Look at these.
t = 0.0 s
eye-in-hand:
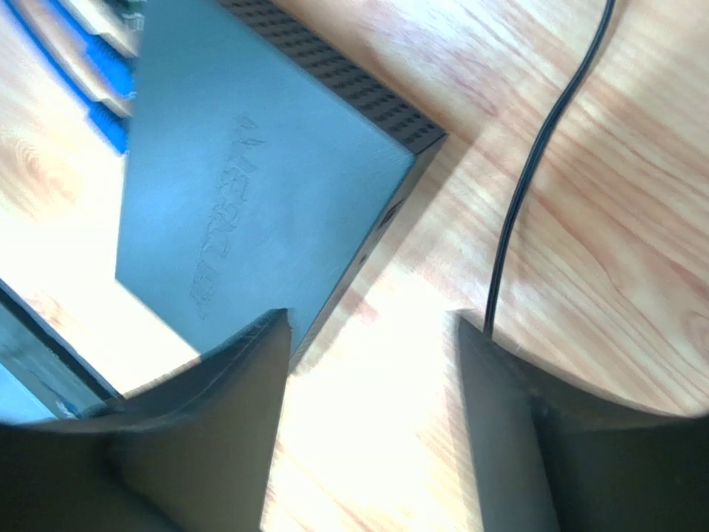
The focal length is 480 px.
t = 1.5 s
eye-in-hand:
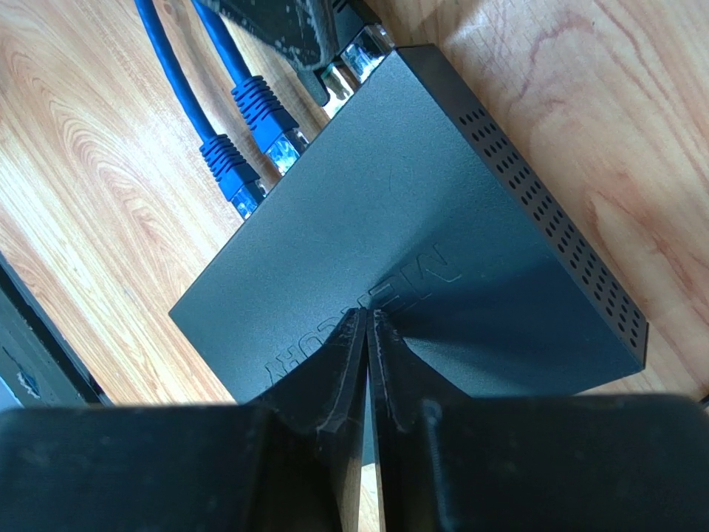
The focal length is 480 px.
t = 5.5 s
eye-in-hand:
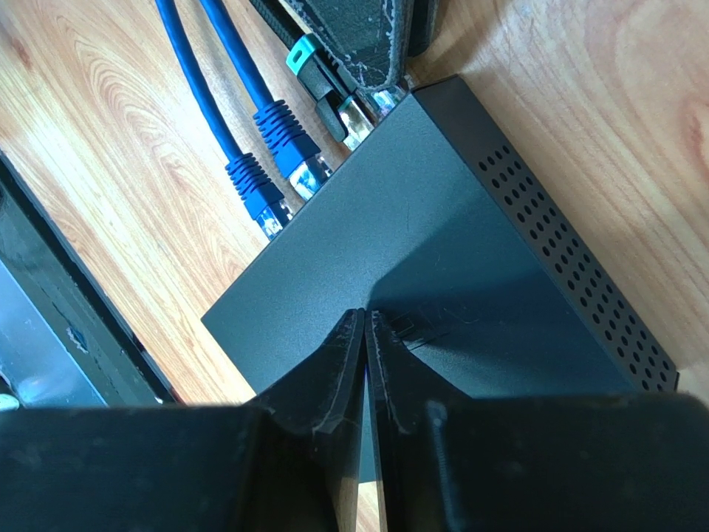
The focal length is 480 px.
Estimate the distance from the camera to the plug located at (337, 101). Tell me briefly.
Depth: 13.1 cm.
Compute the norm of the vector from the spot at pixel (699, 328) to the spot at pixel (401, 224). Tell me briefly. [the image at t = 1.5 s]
It's about 8.6 cm.
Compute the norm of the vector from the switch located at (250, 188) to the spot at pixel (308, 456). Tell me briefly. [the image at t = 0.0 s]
The distance is about 18.4 cm.
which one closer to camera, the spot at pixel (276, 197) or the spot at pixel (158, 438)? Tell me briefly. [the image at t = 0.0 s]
That's the spot at pixel (158, 438).
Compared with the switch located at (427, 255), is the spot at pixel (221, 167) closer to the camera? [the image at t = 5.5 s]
No
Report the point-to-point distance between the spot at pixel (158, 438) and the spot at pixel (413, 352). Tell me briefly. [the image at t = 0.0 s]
Around 14.5 cm.
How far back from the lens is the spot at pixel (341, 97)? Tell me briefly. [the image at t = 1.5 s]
Somewhere near 13.4 cm.
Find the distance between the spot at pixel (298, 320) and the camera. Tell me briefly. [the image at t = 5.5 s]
17.1 cm, roughly.
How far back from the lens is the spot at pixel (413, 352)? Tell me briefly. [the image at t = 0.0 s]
I'd estimate 19.7 cm.
